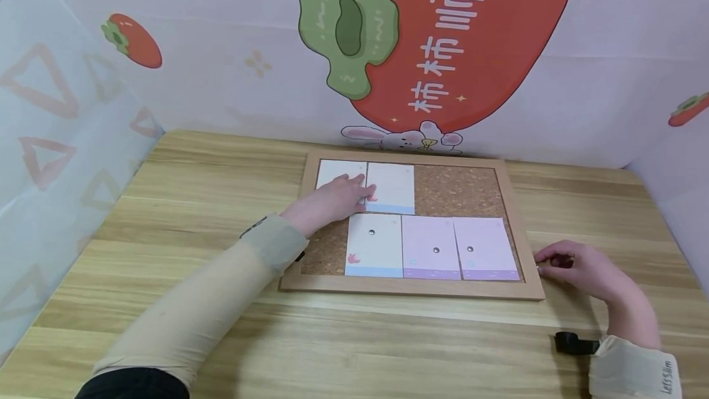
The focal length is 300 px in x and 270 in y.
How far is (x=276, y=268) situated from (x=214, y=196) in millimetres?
268

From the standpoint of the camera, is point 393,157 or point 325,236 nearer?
point 325,236

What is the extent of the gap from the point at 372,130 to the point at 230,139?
304 millimetres

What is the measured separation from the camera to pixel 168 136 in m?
0.634

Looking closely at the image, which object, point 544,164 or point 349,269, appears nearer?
point 349,269

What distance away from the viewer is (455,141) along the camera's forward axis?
0.552 m

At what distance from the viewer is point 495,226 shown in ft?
1.656

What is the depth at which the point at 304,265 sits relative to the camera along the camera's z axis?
0.467 meters

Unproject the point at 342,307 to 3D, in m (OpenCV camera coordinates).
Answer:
(-0.016, 0.175, 0.442)

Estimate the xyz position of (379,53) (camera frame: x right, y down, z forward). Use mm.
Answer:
(36, -233, 417)

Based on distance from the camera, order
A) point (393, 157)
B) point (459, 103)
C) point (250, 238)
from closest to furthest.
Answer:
point (250, 238) < point (459, 103) < point (393, 157)

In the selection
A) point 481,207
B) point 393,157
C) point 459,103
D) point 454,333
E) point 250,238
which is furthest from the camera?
point 393,157

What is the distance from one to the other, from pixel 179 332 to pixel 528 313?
1.484 ft

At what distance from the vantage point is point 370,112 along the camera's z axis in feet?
1.685

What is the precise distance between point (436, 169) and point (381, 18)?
30.9 cm

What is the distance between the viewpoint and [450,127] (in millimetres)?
523

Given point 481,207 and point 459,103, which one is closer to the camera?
point 459,103

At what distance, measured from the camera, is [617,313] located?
0.362 meters

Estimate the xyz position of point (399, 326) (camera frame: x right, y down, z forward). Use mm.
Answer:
(65, 203, 430)

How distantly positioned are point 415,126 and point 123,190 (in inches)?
21.25

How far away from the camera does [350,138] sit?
0.577 meters

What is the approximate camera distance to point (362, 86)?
46.7cm

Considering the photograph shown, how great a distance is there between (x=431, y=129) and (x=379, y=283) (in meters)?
0.312
